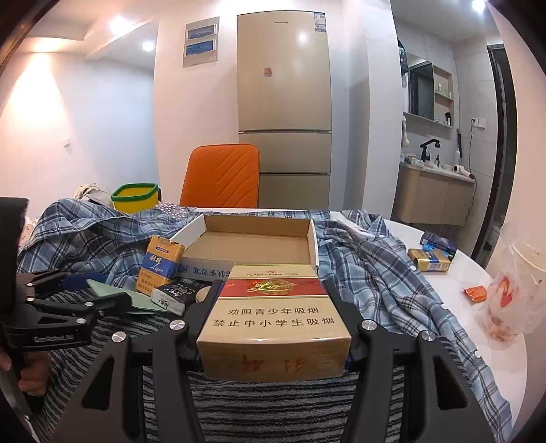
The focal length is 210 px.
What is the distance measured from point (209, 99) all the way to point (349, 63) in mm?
1171

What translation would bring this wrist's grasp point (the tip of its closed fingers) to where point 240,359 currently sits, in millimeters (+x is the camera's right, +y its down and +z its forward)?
(-13, 10, -65)

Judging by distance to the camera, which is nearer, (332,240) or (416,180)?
(332,240)

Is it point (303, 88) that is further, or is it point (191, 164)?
point (303, 88)

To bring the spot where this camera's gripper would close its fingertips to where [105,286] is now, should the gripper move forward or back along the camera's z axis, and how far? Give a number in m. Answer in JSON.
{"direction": "forward", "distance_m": 0.043}

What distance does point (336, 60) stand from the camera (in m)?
1.221

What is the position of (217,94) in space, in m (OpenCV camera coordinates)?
(-0.449, -1.089, 1.392)

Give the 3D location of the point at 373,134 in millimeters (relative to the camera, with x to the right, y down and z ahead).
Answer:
(611, -581, 1074)

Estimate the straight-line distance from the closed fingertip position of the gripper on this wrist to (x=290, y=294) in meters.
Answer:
0.032

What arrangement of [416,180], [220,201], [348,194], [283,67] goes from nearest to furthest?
[220,201] < [283,67] < [416,180] < [348,194]

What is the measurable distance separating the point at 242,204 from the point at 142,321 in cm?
60.3

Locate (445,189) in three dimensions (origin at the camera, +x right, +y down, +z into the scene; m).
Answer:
(1.266, -0.293, 1.134)

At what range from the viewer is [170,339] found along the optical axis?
6.4cm

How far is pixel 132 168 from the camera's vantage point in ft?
8.529

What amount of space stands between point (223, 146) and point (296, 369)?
0.812 metres

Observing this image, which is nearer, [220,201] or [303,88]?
[220,201]

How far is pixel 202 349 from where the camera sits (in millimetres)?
64

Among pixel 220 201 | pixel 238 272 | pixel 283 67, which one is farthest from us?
pixel 283 67

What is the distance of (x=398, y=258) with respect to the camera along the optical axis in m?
0.291

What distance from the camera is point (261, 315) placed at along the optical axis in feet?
0.264

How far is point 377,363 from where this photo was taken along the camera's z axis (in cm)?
5.2

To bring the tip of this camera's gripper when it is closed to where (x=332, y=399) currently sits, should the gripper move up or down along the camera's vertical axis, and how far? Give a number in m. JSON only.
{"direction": "down", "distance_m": 0.088}

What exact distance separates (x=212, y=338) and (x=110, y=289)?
188 millimetres

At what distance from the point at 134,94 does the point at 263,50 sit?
2705mm

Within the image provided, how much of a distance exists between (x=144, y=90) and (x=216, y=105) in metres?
2.234

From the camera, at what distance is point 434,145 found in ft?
4.028

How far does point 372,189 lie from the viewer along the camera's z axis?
1.224 meters
